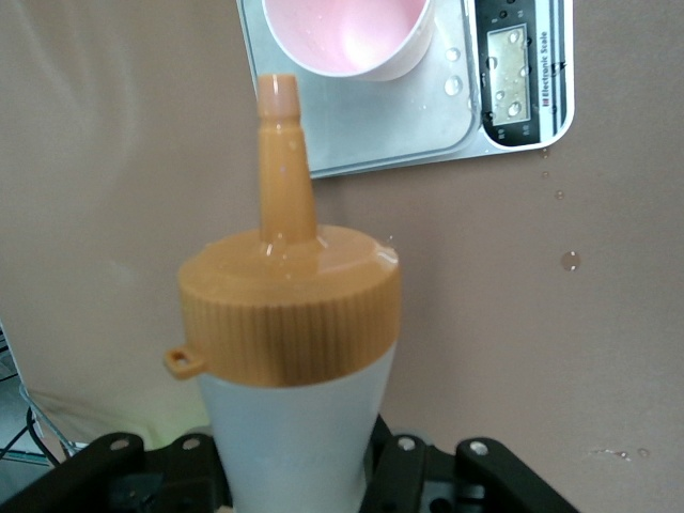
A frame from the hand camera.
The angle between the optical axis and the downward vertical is 25 deg.
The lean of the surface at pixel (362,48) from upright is 80 deg.
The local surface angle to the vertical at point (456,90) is 84 deg.
